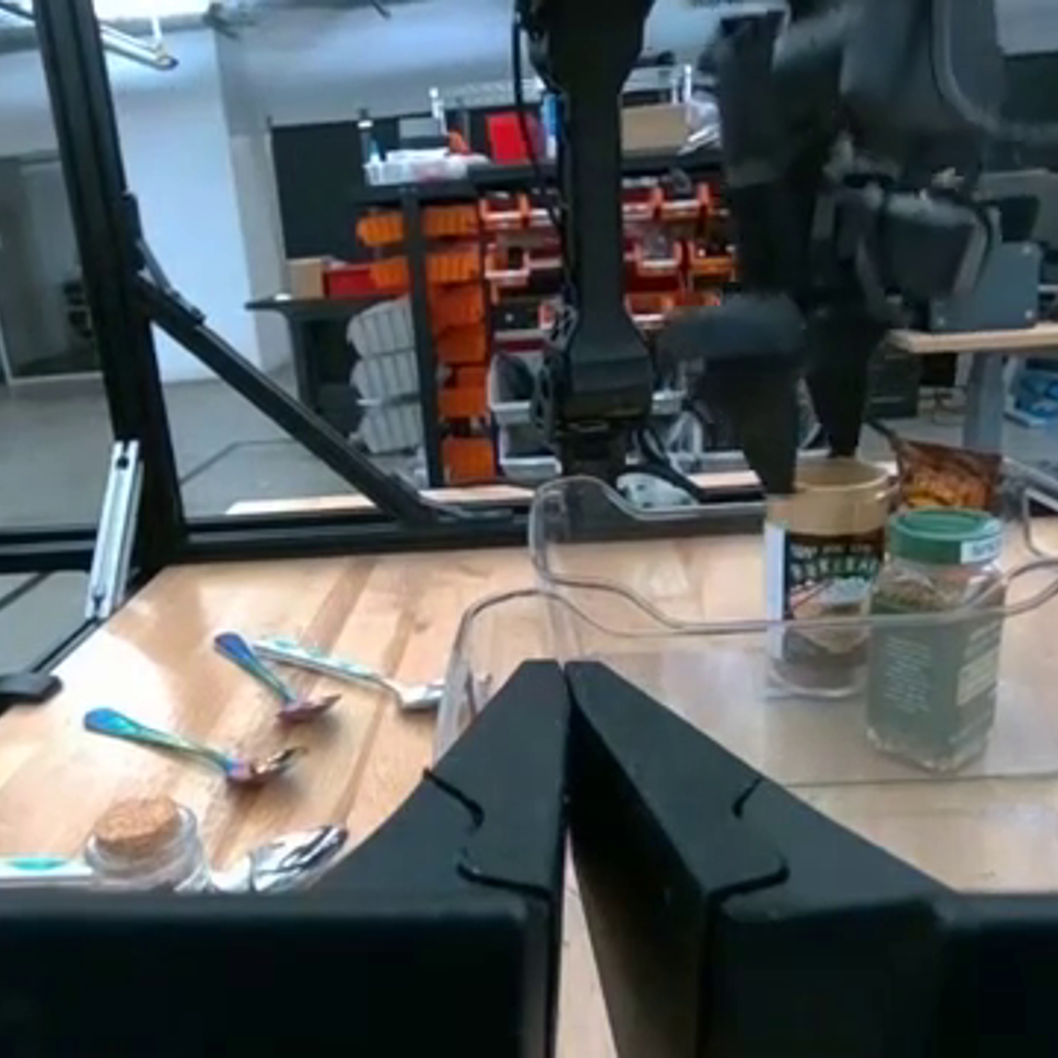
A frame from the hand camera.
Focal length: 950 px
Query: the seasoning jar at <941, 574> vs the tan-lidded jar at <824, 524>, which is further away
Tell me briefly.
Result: I think the tan-lidded jar.
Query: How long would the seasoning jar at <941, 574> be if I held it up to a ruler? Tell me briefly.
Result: Around 11.1 cm, longest side.
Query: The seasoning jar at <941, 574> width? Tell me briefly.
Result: Something like 5.1 cm.
